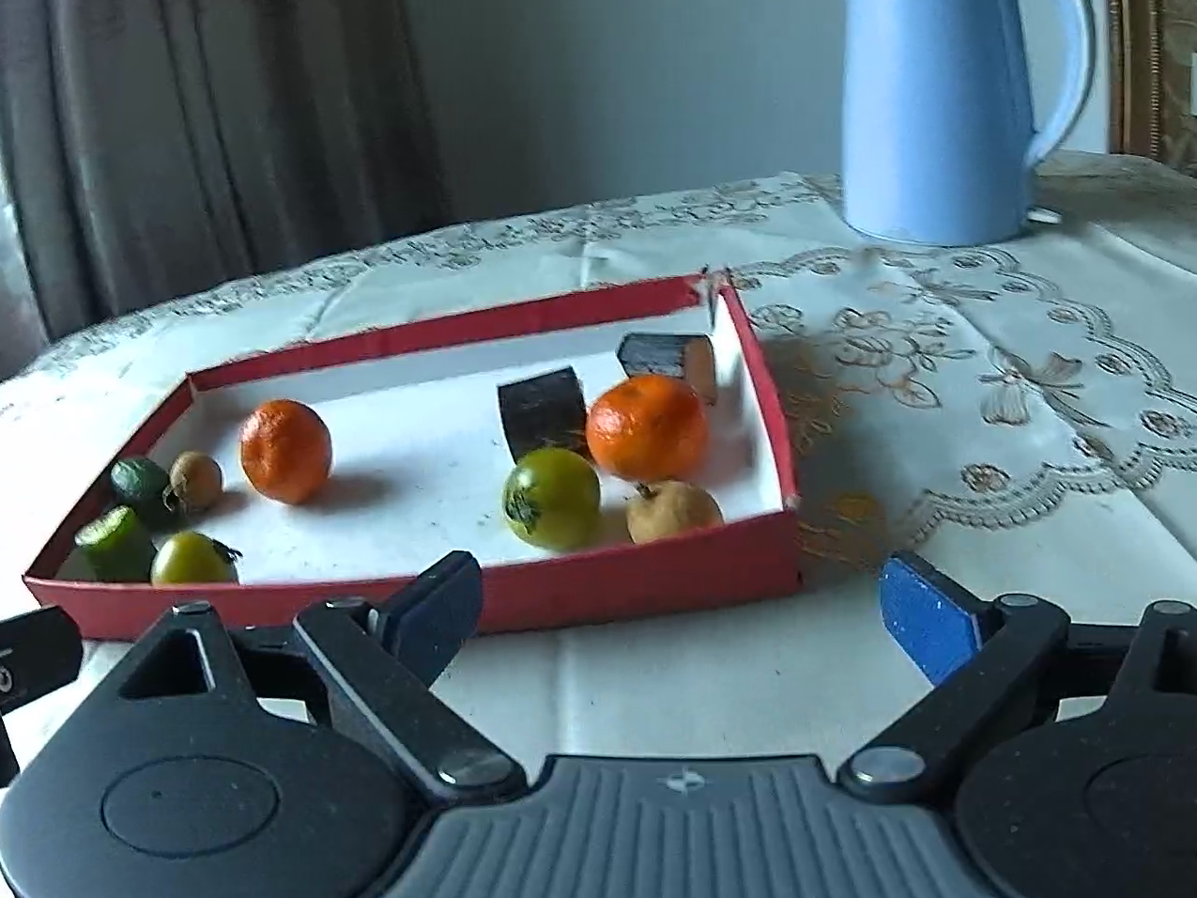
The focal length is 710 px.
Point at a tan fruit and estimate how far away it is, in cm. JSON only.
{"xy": [670, 506], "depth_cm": 21.3}
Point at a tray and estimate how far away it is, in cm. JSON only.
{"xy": [405, 400], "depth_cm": 34.0}
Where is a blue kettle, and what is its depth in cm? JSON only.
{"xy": [942, 146], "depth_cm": 43.8}
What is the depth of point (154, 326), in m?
0.536
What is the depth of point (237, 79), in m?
0.822
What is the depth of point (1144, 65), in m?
0.704
